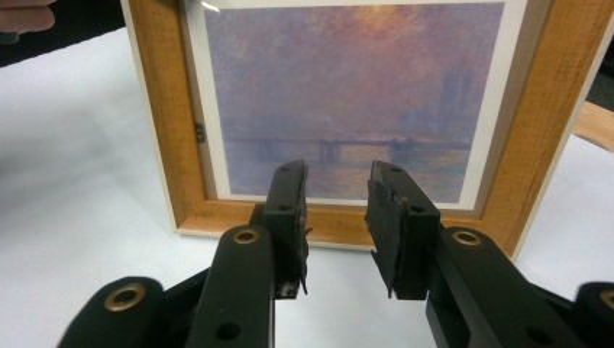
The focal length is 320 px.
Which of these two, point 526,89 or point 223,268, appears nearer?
point 223,268

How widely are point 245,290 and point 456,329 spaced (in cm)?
4.3

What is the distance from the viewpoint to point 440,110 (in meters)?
0.18

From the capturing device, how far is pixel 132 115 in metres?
0.34

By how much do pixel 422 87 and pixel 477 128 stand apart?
0.04m

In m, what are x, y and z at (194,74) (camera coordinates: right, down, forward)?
(-0.070, -0.062, 0.196)

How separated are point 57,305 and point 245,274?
238mm

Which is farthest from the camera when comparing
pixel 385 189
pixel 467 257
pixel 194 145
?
pixel 194 145

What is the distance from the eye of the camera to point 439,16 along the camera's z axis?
0.16m

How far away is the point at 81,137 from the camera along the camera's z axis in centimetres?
32.2

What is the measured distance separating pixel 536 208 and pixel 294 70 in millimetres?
166

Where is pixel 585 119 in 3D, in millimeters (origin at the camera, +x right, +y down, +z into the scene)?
(308, -59, 345)

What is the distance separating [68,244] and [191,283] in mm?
244

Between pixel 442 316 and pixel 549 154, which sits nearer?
pixel 442 316

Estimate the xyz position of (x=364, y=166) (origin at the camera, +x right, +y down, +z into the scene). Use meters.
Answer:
(0.038, -0.005, 0.208)

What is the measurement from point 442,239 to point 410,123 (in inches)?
5.35

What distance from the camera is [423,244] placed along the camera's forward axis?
2.90 inches

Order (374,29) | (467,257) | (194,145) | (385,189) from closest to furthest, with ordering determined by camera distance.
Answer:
1. (467,257)
2. (385,189)
3. (374,29)
4. (194,145)

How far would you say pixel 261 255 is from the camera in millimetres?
65

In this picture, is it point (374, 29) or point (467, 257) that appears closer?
point (467, 257)

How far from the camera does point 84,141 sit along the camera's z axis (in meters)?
0.32

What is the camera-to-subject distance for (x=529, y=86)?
171mm

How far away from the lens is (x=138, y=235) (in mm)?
250
